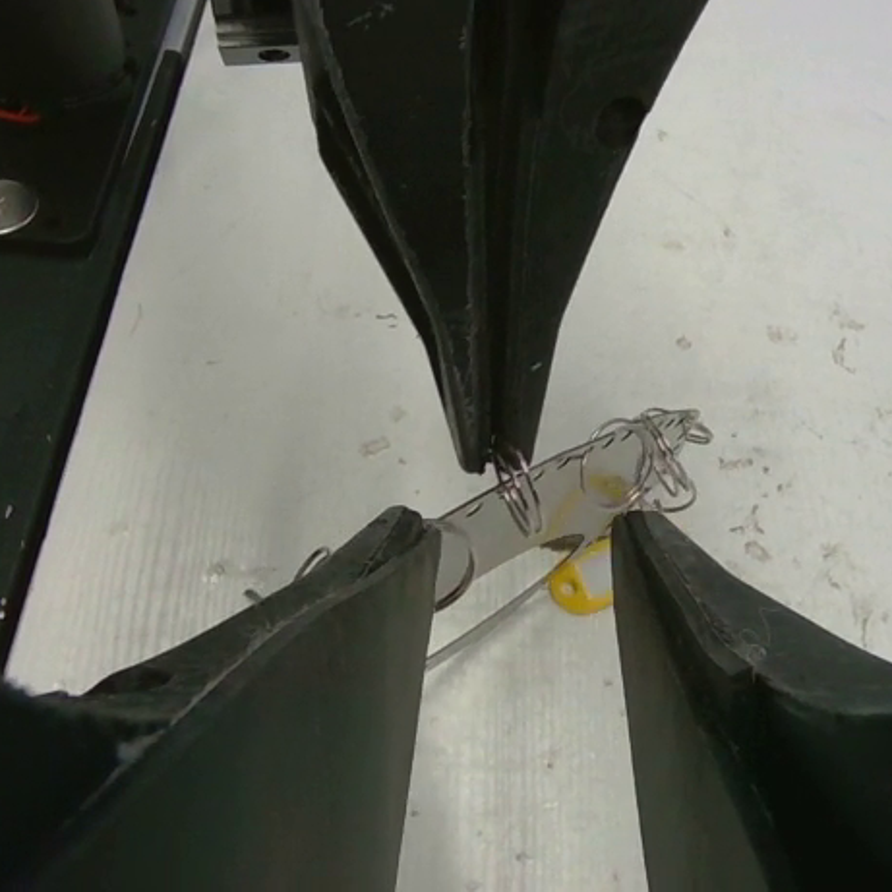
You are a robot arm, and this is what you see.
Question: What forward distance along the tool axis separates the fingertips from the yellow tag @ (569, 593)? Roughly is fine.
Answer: 7 cm

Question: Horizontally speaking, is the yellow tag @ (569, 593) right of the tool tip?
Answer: yes

